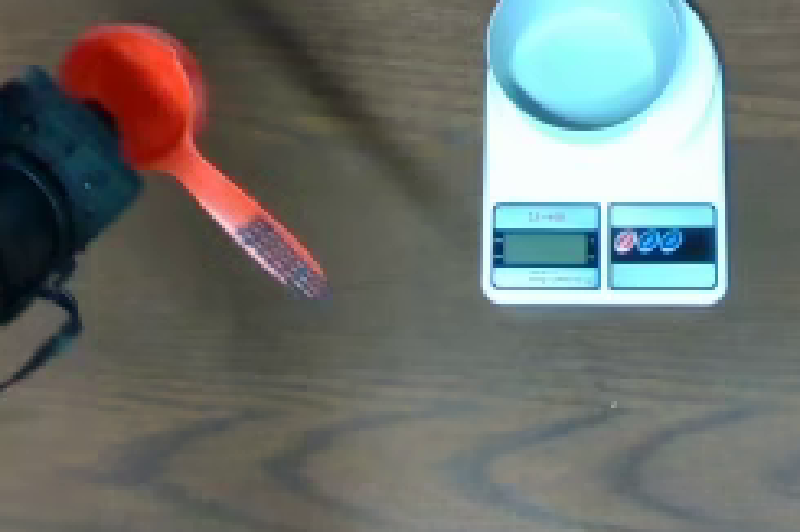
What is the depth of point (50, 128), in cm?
58.6
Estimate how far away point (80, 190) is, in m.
0.596
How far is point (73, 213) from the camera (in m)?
0.602
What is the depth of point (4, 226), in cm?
56.0
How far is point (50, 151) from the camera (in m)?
0.591
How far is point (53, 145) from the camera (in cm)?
58.9
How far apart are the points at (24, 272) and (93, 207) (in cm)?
4.2
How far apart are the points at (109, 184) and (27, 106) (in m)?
0.043
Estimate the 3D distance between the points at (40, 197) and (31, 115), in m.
0.032
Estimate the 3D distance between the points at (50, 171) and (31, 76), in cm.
3.8
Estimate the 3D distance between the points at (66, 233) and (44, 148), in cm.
3.7
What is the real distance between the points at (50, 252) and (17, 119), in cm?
5.4
